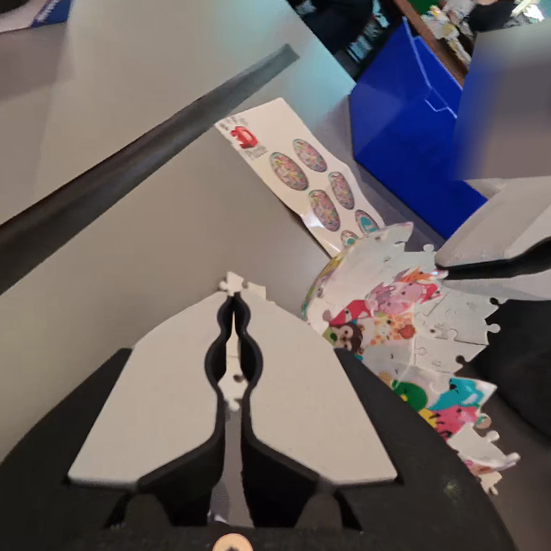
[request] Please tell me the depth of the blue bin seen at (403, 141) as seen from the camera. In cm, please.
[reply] It's roughly 44.5 cm from the lens.
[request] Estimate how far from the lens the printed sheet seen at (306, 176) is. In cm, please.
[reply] Maybe 36.1 cm.
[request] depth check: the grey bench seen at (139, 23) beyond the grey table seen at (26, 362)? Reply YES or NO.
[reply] YES.
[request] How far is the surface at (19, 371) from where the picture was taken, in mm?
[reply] I'd estimate 120 mm.
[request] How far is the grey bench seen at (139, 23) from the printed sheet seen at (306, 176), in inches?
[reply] Around 7.5 in, point to point.
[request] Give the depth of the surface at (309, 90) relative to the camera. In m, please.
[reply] Maybe 0.485 m.
